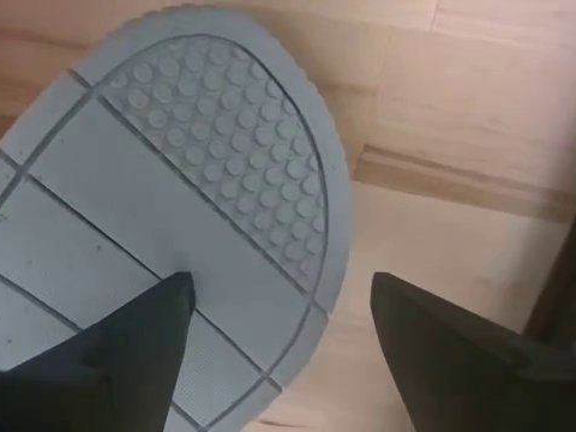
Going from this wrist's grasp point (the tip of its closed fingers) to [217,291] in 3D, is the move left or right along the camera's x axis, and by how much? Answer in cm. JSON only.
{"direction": "left", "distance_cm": 2.1}

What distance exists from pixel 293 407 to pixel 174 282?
9.2 centimetres

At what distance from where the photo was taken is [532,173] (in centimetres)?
12.0

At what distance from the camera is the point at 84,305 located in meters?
0.102

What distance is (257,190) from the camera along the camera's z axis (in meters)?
0.109

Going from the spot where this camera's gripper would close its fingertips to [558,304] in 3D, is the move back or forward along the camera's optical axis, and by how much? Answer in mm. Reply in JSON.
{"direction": "forward", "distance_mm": 22}

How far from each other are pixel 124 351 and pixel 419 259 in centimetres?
9.9

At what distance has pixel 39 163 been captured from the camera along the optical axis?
0.303ft

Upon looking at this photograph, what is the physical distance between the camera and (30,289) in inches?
3.81

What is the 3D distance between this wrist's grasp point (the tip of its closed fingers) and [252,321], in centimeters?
1.8

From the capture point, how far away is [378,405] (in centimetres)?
15.2

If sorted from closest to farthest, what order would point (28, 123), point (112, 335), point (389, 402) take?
point (112, 335) < point (28, 123) < point (389, 402)

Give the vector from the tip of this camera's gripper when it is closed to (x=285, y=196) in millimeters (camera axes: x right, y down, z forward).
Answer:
(-1, -25, 2)

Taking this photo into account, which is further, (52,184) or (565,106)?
(565,106)

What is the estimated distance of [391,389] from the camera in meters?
0.150

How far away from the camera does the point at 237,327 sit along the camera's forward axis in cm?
11.6

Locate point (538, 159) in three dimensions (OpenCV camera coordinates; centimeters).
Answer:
(7.2, -1.6, 11.9)

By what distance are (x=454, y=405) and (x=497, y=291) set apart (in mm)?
69

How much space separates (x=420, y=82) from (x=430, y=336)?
0.072 meters

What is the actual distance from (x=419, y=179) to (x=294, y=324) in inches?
2.31

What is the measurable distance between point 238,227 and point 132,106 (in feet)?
0.141

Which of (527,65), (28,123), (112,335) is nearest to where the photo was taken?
(112,335)

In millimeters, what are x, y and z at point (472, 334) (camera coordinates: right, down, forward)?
(33, 21, 73)

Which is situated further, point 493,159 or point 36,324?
point 493,159

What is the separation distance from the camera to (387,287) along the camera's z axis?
3.95 inches

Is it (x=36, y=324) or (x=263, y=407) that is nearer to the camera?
(x=36, y=324)

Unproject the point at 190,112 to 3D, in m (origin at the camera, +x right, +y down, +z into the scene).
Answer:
(-0.026, -0.027, 0.100)
